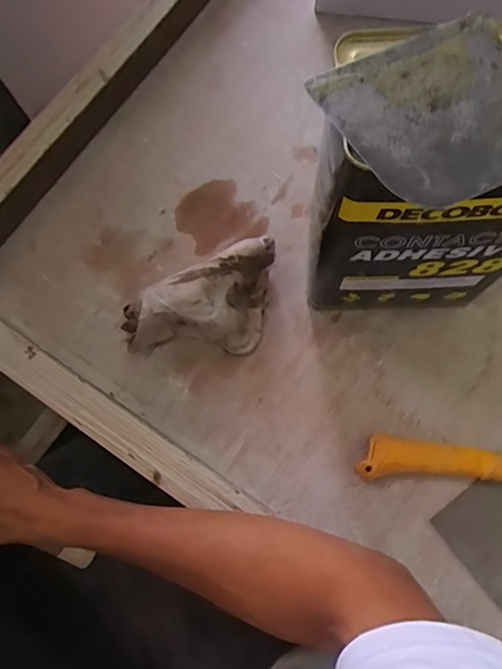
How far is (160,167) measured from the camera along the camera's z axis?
535 millimetres

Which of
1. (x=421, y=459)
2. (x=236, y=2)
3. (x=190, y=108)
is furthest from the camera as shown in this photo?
(x=236, y=2)

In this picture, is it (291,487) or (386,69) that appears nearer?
(386,69)

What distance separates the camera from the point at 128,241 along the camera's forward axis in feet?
1.655

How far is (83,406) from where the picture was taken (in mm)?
430

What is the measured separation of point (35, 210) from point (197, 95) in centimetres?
22.1

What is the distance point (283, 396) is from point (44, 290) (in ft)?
0.848

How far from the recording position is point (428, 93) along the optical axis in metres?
0.260

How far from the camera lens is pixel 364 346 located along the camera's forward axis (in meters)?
0.475

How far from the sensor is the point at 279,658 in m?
0.432

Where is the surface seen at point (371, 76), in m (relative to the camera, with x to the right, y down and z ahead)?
(0.065, -0.139, 0.265)

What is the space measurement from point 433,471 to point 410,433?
1.58 inches

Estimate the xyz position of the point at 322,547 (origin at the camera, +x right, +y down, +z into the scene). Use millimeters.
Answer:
(49, 146, 337)

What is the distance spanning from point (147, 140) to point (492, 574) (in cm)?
53.8

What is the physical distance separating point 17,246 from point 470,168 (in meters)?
0.443

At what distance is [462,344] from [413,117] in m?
0.275

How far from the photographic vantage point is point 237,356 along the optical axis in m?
0.474

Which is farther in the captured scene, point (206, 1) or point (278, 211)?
point (206, 1)

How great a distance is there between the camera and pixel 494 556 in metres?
0.421

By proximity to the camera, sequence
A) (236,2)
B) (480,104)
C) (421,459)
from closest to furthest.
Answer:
(480,104) → (421,459) → (236,2)

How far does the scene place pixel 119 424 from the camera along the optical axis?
425mm

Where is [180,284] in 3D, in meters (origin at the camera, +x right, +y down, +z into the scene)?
(-0.062, -0.044, 0.435)

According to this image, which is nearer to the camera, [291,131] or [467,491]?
[467,491]
